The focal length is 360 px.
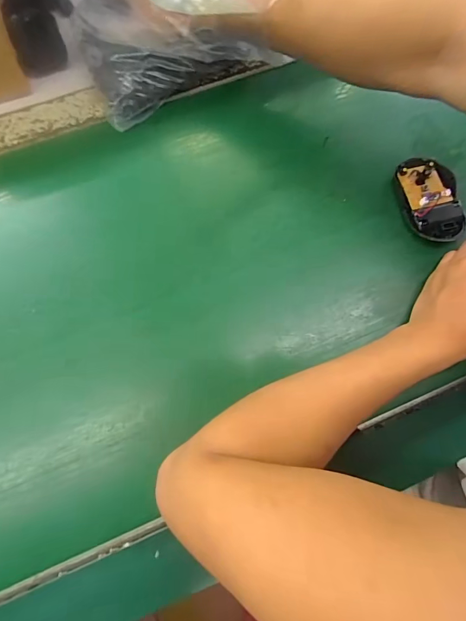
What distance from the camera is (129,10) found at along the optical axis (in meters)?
0.351

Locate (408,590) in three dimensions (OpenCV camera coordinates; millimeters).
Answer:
(68, 109, 144)

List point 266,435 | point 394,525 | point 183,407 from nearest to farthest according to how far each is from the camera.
point 394,525 → point 266,435 → point 183,407

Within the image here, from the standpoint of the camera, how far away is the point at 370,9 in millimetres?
284

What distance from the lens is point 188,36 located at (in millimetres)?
360

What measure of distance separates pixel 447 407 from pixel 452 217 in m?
0.187

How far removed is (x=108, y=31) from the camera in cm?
36.9

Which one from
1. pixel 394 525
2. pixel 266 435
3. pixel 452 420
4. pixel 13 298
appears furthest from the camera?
pixel 13 298

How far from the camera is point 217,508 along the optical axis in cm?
21.2

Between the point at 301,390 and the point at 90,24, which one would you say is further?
the point at 90,24

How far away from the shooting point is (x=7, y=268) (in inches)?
20.02

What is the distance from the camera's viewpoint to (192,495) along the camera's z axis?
0.750 feet

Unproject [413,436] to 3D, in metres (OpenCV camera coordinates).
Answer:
(0.164, 0.115, 0.332)

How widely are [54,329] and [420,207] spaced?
52.5 centimetres

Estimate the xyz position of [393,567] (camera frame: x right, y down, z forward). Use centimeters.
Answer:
(6.6, 10.6, 15.2)

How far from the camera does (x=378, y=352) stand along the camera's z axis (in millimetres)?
294

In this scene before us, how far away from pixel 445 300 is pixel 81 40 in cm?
45.5

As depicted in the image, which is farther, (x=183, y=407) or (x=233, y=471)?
(x=183, y=407)

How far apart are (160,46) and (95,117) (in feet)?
0.342

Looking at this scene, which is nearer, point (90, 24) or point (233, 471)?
point (233, 471)

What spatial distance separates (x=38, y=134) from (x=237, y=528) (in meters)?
0.427

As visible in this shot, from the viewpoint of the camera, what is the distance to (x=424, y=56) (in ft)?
0.927
